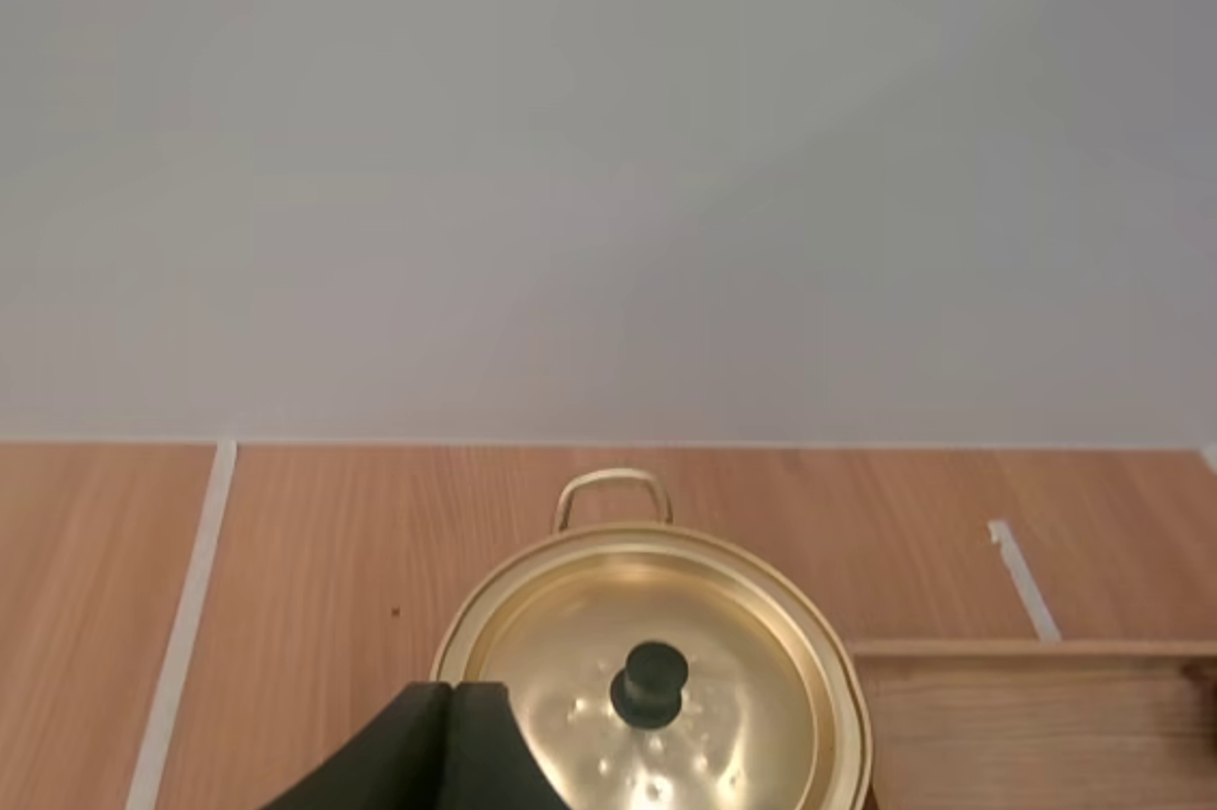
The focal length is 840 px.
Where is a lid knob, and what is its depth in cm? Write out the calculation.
Position in the image: (646, 690)
Edges: (649, 643), (649, 727)
Size in the image = 727 - 643 = 84 px
Physical size: about 3.2 cm
Depth = focal length * physical size / size in the image = 840 * 3.2 / 84 = 32.0 cm
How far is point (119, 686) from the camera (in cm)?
39.5
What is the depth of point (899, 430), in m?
0.508
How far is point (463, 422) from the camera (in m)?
0.489
